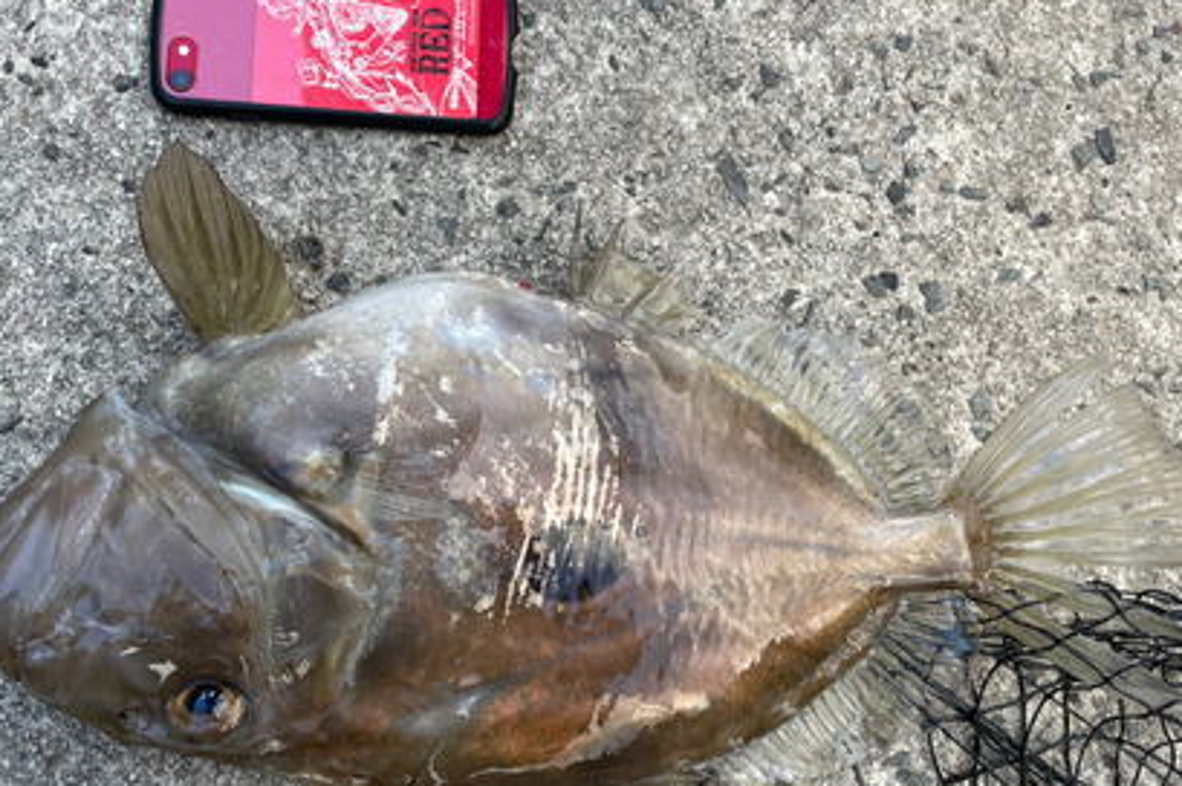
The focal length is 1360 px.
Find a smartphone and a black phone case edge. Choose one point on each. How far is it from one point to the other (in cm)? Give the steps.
Smartphone: at (333, 39), depth ≈ 53.5 cm
Black phone case edge: at (310, 111), depth ≈ 53.4 cm
Difference in the image plane ≈ 3.0 cm
Depth difference = 53.5 - 53.4 = 0.1 cm
Distance = √(difference in the image plane² + depth difference²) = √(3.0² + 0.1²) = 3.0 cm
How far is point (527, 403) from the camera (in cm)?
43.8
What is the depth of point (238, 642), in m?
0.406
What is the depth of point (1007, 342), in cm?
56.7
